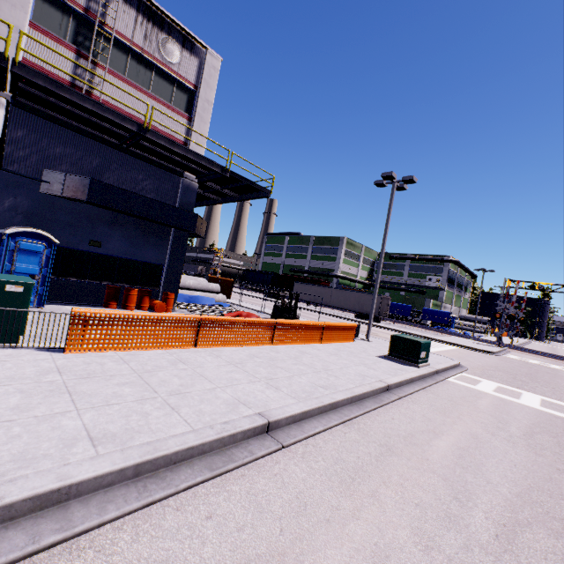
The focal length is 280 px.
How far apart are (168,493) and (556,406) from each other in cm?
1389

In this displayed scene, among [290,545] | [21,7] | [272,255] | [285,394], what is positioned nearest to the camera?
[290,545]

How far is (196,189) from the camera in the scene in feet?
54.1

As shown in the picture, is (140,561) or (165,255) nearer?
(140,561)

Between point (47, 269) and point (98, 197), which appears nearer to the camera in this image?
point (47, 269)

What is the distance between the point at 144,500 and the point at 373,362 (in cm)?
970

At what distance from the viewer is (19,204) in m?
11.5

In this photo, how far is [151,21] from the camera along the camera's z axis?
14.0 m

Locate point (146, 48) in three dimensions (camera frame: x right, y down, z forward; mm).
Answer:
(-6723, -11629, 14016)

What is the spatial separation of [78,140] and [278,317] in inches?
560

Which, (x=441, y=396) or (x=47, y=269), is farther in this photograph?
(x=47, y=269)

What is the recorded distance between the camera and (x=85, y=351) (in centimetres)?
663

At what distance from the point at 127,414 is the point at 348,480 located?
3457 mm

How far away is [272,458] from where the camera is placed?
14.1ft

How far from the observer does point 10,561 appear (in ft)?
7.48

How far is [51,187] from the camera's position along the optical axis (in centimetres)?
1184

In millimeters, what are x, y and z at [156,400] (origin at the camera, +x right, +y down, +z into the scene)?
(-2195, 2072, 4930)

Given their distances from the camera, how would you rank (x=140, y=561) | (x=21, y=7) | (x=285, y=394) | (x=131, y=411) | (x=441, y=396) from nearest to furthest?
(x=140, y=561)
(x=131, y=411)
(x=285, y=394)
(x=441, y=396)
(x=21, y=7)

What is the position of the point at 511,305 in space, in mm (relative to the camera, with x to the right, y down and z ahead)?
(24994, 2543, 30703)

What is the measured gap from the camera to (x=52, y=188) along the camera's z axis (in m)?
11.8

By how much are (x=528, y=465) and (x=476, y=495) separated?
7.51ft

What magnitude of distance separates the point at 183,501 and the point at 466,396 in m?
10.1

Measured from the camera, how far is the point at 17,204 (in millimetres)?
11398
